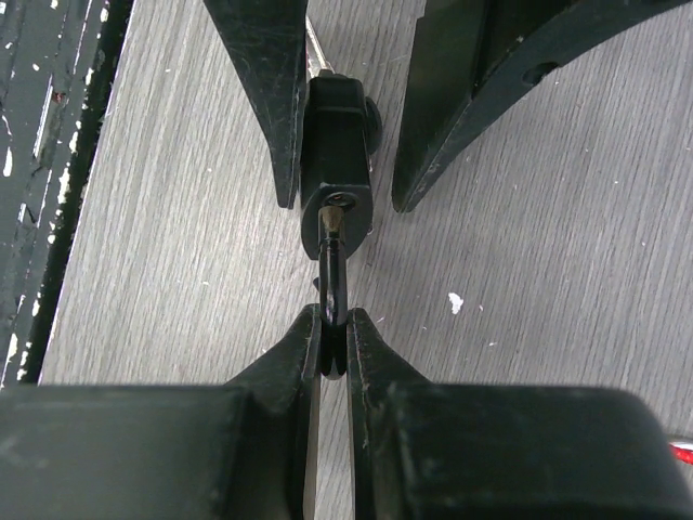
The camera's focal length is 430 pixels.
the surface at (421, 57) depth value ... 147 mm
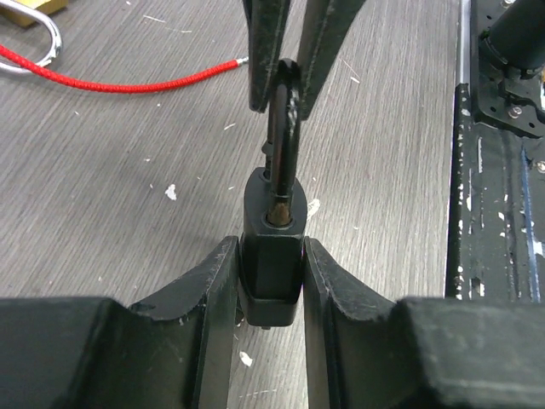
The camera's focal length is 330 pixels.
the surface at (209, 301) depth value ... 79 mm
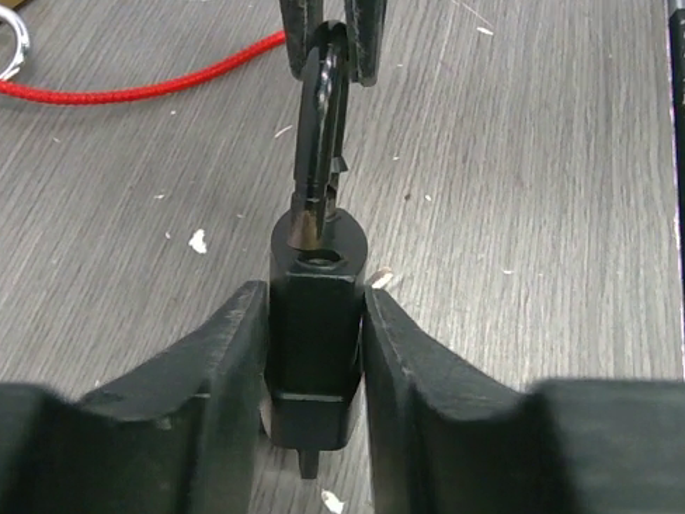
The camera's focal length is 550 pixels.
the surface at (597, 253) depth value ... 229 mm
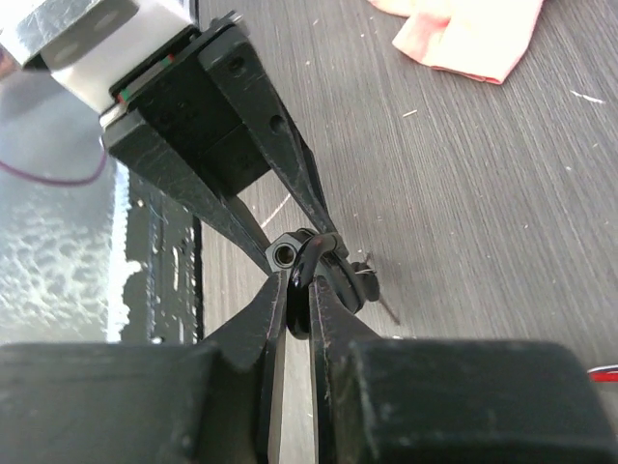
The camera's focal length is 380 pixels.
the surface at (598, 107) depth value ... 289 mm
